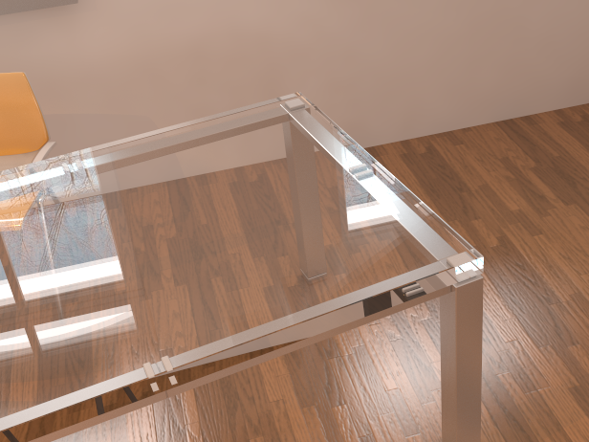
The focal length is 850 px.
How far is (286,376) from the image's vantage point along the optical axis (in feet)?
9.10

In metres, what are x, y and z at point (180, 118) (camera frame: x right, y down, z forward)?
(-0.50, -0.45, 3.72)

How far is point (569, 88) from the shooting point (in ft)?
13.4

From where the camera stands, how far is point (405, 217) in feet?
6.96

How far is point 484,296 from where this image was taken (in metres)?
3.00

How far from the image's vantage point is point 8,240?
223 cm

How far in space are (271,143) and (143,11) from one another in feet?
4.01

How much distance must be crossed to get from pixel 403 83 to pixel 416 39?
21 cm

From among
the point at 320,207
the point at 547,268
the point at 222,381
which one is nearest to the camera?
the point at 320,207

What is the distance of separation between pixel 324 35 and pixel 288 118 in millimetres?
1124

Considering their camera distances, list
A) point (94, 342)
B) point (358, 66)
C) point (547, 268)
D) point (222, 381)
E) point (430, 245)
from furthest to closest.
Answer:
1. point (358, 66)
2. point (547, 268)
3. point (222, 381)
4. point (430, 245)
5. point (94, 342)

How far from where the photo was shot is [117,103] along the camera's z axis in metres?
3.62

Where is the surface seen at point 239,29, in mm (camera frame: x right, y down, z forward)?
(-231, -808, 3564)

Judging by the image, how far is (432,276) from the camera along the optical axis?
6.30 feet

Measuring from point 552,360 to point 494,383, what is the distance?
215 millimetres

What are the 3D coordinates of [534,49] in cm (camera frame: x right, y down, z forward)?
(113, -81, 393)

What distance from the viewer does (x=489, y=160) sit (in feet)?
12.4

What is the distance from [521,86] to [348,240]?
2.29 m

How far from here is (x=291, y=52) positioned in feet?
12.0

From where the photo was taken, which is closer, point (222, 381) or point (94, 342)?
point (94, 342)

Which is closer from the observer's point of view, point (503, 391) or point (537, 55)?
point (503, 391)

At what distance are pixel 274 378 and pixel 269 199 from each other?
76cm

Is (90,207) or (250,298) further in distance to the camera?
(90,207)
